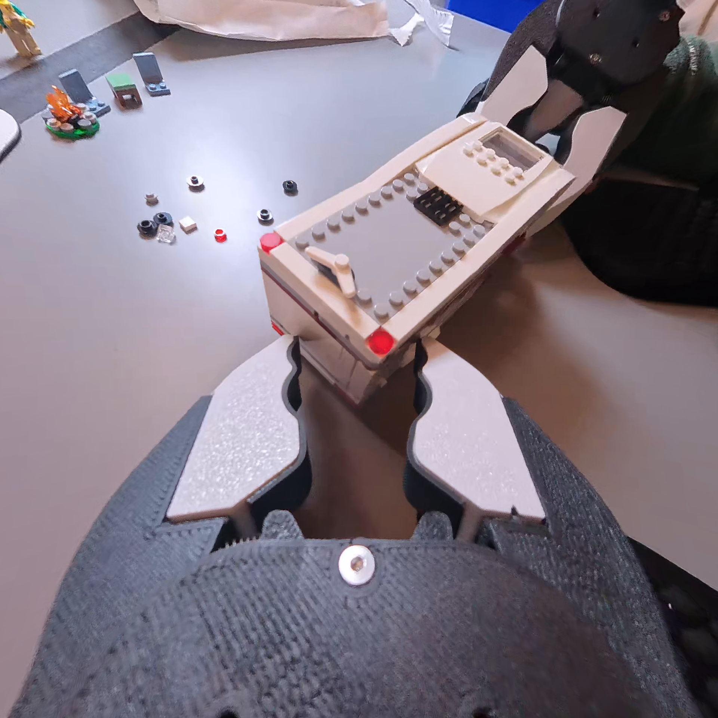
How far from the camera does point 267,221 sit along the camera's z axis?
0.699 feet

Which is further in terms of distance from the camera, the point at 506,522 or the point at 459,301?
the point at 459,301

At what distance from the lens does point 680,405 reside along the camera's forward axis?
20.0cm

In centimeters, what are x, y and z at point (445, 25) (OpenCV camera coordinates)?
(10.7, -41.1, 37.2)

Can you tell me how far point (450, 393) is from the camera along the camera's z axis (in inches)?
3.68

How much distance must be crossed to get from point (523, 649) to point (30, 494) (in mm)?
183

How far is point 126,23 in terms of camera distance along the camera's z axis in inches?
11.54

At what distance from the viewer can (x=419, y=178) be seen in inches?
5.43

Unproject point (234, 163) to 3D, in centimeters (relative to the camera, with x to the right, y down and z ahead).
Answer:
(-9.6, -15.2, 23.4)

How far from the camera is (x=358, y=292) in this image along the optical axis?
10.4 centimetres

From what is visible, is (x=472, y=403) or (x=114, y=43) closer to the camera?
(x=472, y=403)

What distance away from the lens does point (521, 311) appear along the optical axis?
21.4 cm

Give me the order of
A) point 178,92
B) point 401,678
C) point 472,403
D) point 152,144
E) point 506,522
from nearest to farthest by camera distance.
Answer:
point 401,678 < point 506,522 < point 472,403 < point 152,144 < point 178,92

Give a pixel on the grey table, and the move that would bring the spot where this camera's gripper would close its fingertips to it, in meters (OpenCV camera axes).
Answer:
(117, 330), offset (-0.131, -0.006, 0.019)

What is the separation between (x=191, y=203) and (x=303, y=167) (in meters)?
0.092

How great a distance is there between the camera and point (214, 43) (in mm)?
303

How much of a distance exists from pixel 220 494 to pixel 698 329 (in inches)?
13.52

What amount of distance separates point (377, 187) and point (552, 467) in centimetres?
12.2
